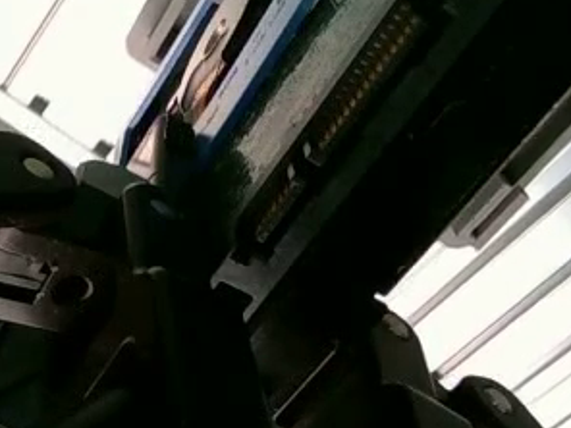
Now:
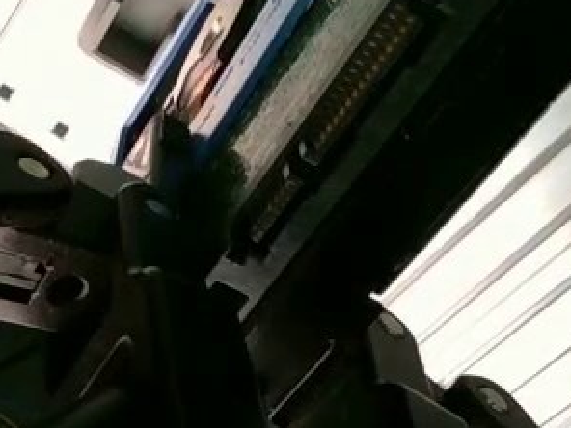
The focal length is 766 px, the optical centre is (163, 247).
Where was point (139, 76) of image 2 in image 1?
hidden
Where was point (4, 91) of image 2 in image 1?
[38, 103]
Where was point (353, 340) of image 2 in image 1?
on the gripper
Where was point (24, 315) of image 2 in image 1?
on the gripper
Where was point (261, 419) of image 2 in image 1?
on the gripper
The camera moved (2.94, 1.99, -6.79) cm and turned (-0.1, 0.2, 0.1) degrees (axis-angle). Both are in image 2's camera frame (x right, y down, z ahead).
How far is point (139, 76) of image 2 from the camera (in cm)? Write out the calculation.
Match in image 1: hidden, so can't triangulate
Depth by eye ≈ 40.2 cm
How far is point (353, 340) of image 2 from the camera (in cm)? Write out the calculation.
Match in image 1: it moves with the camera, so can't triangulate
Depth by eye ≈ 12.4 cm
